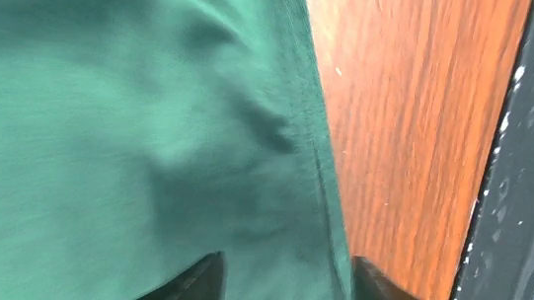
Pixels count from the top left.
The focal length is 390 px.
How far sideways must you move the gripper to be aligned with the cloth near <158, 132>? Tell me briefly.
49 mm to the left.
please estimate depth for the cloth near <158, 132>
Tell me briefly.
I'd estimate 147 mm.
